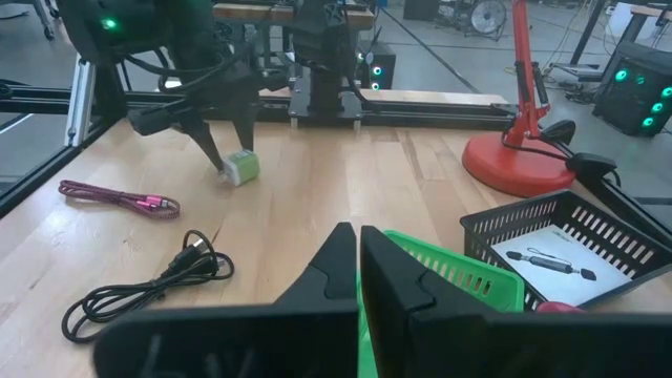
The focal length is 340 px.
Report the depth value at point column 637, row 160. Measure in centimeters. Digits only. 248.5
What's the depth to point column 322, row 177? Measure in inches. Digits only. 18.1
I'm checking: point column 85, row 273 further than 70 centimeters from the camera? No.
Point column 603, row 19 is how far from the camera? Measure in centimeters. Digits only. 338.5
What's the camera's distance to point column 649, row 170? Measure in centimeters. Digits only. 235.8
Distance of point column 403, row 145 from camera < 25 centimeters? No.
